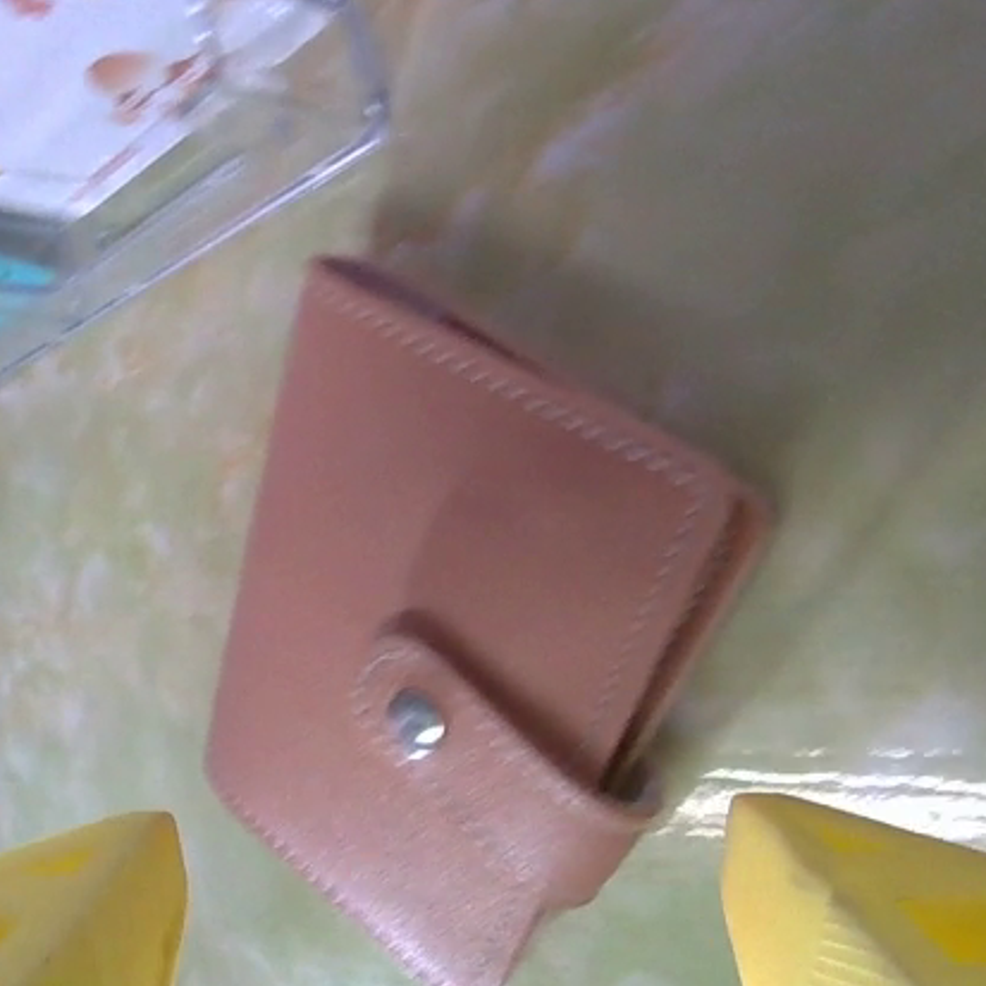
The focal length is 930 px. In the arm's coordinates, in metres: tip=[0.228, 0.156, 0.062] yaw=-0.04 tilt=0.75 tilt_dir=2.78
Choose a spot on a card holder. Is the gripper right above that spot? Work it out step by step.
Card holder: pixel (476, 648)
Where the gripper would land: (633, 717)
Offset right in the image ~ -0.022 m
Offset up in the image ~ 0.005 m
Image right, in the arm's axes = (cos(yaw), sin(yaw)) = (cos(-0.04), sin(-0.04)) = (0.999, -0.040)
Image up, in the arm's axes = (-sin(yaw), cos(yaw)) = (0.040, 0.999)
Move = offset right * image right + offset up * image up = -0.022 * (0.999, -0.040) + 0.005 * (0.040, 0.999) = (-0.022, 0.006) m
Target = tip + move = (0.228, 0.156) + (-0.022, 0.006) = (0.206, 0.162) m
Distance to move = sqrt((-0.022)**2 + 0.006**2) = 0.023 m
Lined up (within 0.02 m)? 0.023 >= 0.02, so no
